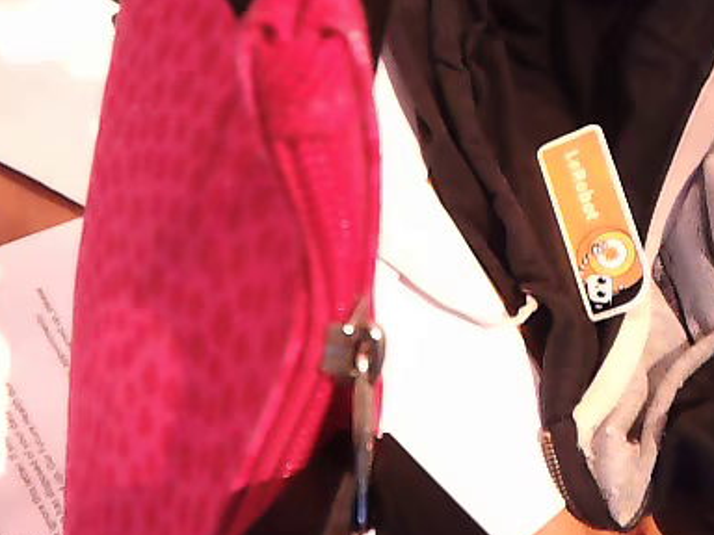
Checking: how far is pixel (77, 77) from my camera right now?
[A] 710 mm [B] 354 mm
[B] 354 mm
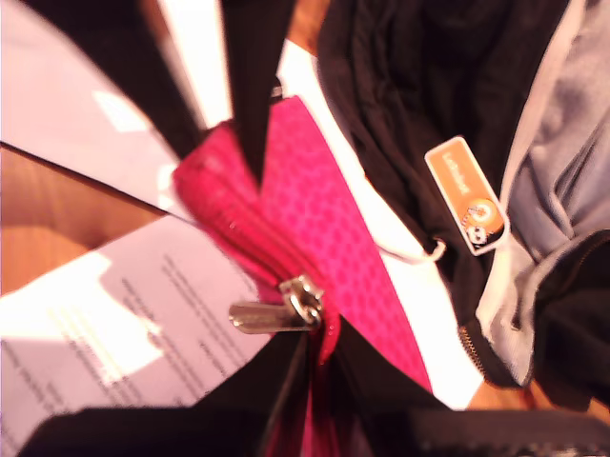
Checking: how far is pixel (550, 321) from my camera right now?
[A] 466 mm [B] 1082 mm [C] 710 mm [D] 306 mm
[D] 306 mm
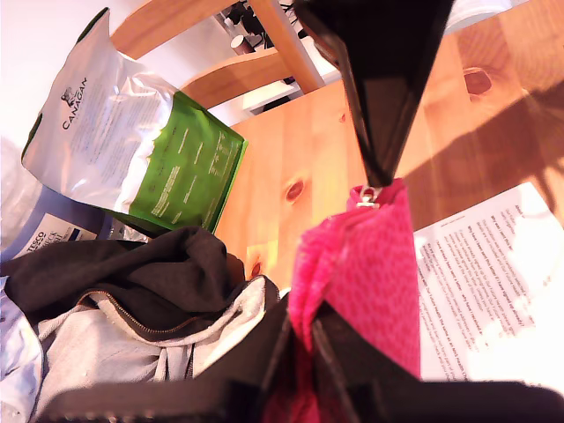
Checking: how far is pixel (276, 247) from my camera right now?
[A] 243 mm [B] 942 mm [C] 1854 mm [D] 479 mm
[D] 479 mm
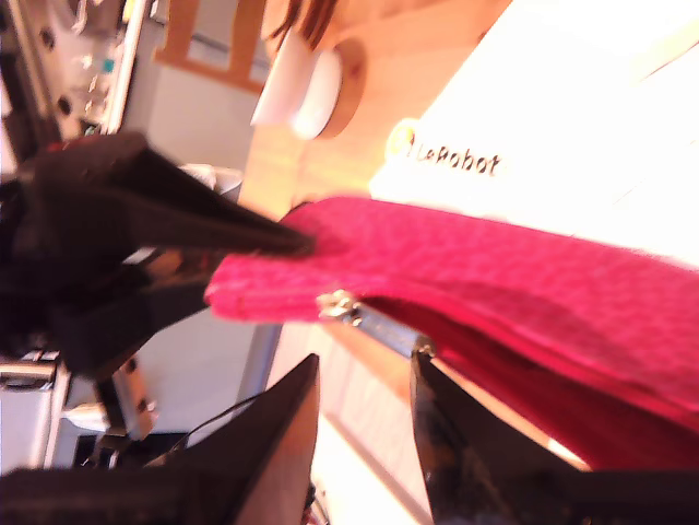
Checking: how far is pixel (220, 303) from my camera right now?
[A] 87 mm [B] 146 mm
[B] 146 mm
